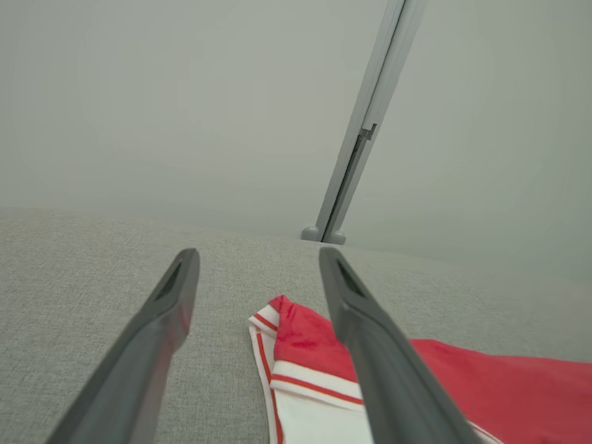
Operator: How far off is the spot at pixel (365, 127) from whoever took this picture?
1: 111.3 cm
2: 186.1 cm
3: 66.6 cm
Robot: 3
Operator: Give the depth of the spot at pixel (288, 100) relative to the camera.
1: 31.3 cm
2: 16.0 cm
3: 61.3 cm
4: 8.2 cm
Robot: 3
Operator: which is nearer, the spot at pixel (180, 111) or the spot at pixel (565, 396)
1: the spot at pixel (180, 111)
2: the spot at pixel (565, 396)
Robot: 2
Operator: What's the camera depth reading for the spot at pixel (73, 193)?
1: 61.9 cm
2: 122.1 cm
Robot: 1
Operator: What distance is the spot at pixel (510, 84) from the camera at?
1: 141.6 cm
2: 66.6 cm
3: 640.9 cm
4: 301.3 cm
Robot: 2
